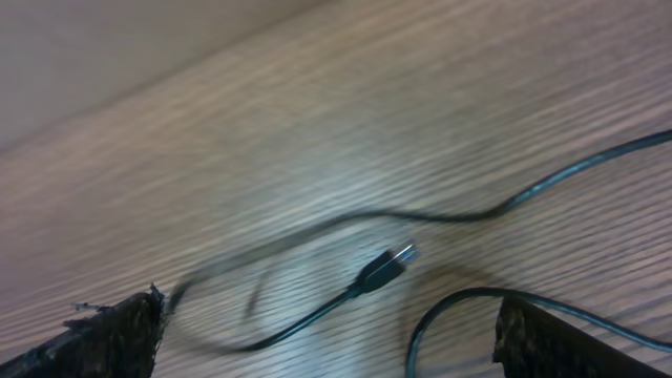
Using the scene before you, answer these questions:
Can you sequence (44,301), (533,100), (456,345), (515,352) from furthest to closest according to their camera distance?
1. (44,301)
2. (533,100)
3. (456,345)
4. (515,352)

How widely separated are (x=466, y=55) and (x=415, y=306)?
0.540ft

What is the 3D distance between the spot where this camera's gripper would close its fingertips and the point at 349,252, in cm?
11.7

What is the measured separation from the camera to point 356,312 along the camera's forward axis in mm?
204

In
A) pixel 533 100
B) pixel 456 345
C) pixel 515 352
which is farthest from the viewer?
pixel 533 100

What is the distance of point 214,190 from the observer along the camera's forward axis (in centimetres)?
23.7

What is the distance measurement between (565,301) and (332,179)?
150 millimetres

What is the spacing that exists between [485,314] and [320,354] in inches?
3.86

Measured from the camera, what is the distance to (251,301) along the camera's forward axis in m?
0.216

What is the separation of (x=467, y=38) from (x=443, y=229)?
5.11 inches

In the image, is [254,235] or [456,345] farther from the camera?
[254,235]

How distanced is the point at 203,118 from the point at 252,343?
161 millimetres

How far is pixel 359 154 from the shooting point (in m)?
0.224

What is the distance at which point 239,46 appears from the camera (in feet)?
0.850

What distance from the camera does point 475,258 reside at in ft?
0.650

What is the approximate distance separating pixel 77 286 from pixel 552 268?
312mm

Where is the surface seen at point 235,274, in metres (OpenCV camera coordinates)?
(-0.063, 0.057, 0.222)

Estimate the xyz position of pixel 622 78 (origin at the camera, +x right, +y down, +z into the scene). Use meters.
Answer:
(0.175, -0.066, 0.204)

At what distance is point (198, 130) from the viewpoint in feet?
0.820

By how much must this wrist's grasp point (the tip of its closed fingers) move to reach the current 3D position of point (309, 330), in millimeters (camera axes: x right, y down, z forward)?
(-14, 52, 111)

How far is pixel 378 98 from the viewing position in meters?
0.230

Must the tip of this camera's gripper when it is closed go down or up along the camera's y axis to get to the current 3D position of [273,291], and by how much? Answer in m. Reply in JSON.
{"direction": "down", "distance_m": 0.031}

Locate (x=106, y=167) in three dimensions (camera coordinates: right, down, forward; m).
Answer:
(-0.173, -0.015, 0.258)

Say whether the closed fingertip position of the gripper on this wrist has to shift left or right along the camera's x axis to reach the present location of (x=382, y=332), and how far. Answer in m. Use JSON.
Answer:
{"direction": "right", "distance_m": 0.029}

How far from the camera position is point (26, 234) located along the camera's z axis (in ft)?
0.849

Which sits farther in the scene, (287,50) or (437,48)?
(287,50)

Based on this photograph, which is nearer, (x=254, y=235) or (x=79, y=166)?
(x=254, y=235)
